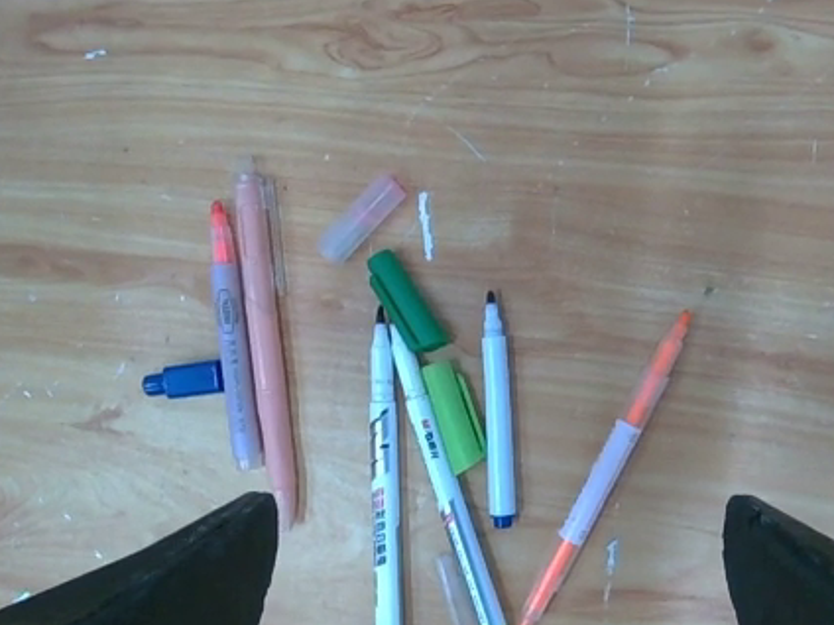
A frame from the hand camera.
Is the blue cap at (185, 378)'s pixel column index in the image higher than the dark green cap at (406, 297)'s?
(A) no (B) yes
A
If someone blew on the blue cap at (185, 378) from the side facing the middle of the photo, which way would it drift in the image, left or right?
(A) right (B) left
B
